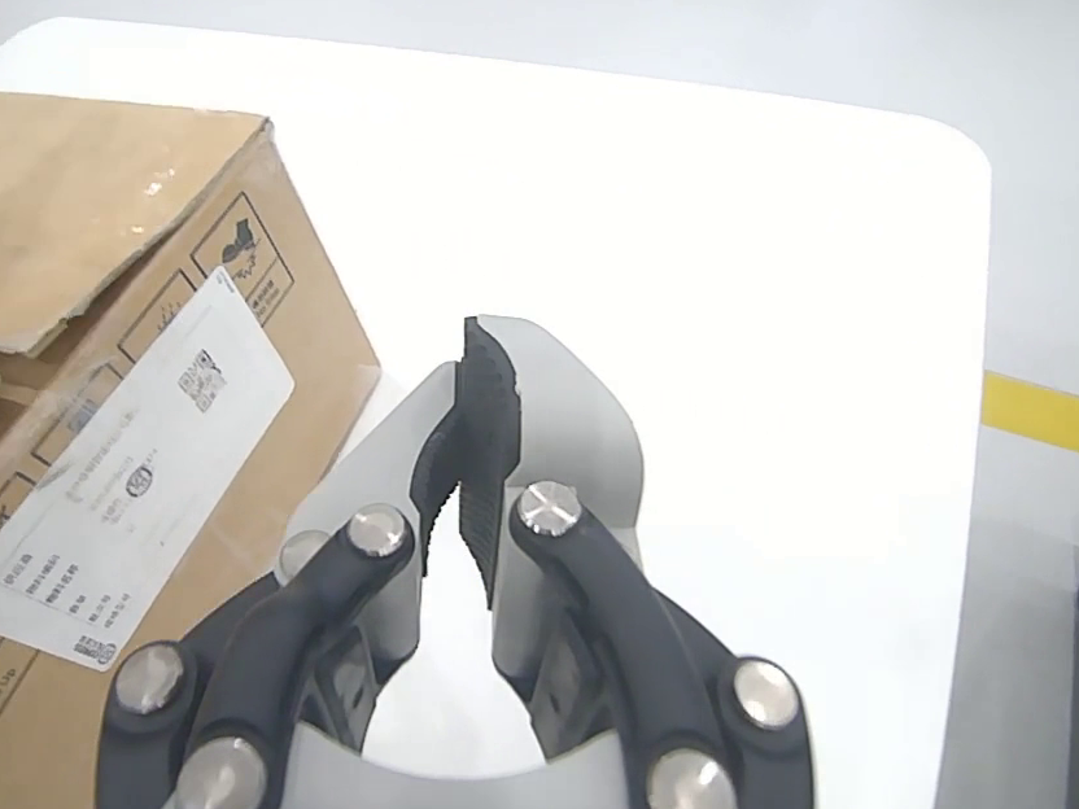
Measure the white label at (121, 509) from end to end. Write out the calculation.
Real size ≈ 12.5 cm
Opposite edges: (20, 642), (261, 329)
Size in pixels = √((261 - 20)² + (642 - 329)²) = 395 px
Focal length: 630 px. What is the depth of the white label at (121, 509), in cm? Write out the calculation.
Depth = focal length × real size / size in pixels = 630 × 12.5 / 395 = 19.9 cm
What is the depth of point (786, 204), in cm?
37.4
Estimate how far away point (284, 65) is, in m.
0.572
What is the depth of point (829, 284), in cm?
33.7
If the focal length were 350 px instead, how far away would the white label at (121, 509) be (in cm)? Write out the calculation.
Depth = focal length × real size / size in pixels = 350 × 12.5 / 395 = 11.1 cm
